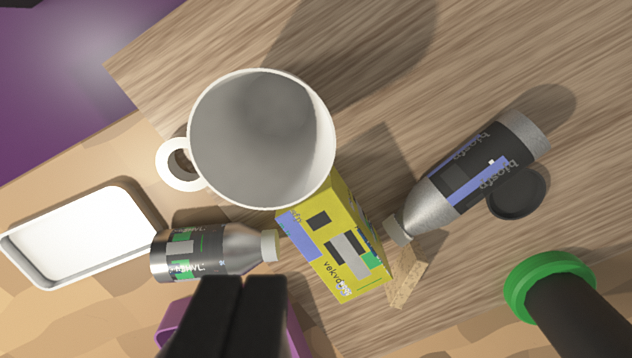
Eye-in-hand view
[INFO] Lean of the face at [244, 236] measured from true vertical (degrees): 23 degrees
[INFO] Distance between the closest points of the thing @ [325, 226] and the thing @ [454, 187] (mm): 12 mm
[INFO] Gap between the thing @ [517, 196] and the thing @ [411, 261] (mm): 75 mm
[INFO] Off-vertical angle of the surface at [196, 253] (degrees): 58 degrees
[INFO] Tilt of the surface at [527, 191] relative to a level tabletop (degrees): 0 degrees
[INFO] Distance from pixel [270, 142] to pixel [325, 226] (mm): 88 mm
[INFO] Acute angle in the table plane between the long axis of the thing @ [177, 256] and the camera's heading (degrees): 86 degrees
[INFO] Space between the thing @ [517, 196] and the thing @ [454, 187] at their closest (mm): 11 mm
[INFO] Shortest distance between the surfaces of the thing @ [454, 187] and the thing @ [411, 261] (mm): 14 mm
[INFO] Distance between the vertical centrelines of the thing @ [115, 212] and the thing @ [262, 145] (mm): 239 mm
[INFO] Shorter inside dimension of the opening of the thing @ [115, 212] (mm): 69 mm
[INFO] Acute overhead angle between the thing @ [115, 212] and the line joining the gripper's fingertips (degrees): 24 degrees
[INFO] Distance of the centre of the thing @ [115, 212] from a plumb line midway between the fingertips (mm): 247 mm
